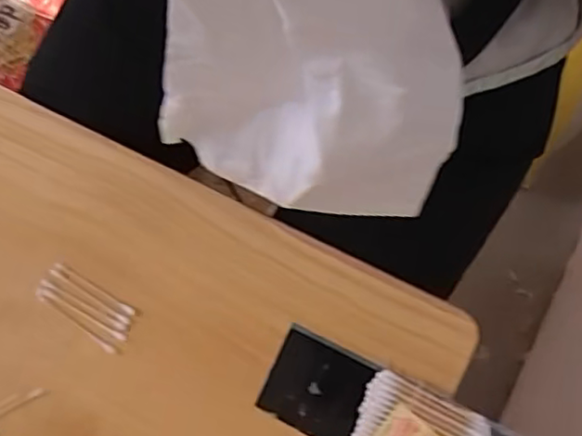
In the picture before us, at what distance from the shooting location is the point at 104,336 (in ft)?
1.442

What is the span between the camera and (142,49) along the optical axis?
52.9 cm

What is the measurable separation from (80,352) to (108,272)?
0.058m

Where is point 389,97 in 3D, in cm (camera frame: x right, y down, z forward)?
(3.7, -4.5, 23.7)

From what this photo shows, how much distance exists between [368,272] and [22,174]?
0.280 meters

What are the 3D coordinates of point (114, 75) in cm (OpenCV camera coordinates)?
(-14.7, -11.9, 52.9)

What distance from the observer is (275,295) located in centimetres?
45.2

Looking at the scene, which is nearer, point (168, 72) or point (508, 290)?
point (168, 72)

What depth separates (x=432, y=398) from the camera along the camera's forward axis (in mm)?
394

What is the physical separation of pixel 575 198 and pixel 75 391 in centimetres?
83.4

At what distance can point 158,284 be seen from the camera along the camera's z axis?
1.470ft

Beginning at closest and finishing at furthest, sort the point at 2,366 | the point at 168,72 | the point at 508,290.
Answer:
the point at 168,72
the point at 2,366
the point at 508,290

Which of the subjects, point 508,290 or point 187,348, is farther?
point 508,290

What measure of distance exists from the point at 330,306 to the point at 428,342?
0.072 metres

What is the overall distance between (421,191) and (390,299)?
111 millimetres

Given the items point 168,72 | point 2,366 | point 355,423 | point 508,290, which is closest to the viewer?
point 168,72

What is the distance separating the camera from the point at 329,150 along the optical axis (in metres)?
0.273

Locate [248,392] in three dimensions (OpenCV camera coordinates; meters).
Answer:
(-0.029, 0.120, 0.435)

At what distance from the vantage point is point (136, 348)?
0.435 meters

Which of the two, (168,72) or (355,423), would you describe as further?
(355,423)

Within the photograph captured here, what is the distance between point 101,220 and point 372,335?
0.705 feet

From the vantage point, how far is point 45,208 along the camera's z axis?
487 millimetres

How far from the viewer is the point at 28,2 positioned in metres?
1.174
